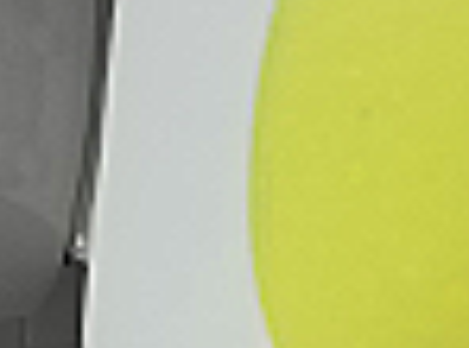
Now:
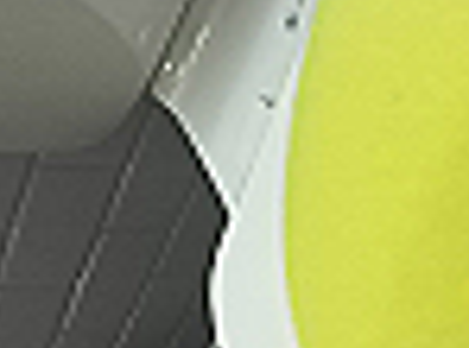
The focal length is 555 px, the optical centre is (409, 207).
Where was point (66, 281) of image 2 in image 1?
out of view
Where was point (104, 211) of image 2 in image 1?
out of view
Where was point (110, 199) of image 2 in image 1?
out of view
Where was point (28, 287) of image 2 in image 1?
out of view
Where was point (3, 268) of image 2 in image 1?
out of view
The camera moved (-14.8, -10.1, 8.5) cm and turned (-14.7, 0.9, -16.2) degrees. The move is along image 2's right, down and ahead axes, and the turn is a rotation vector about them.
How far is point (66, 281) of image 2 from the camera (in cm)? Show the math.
Same point in image 1: out of view, so can't triangulate
Depth by eye ≈ 60.8 cm
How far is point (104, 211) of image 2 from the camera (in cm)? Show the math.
Same point in image 1: out of view, so can't triangulate
Depth by eye ≈ 57.6 cm
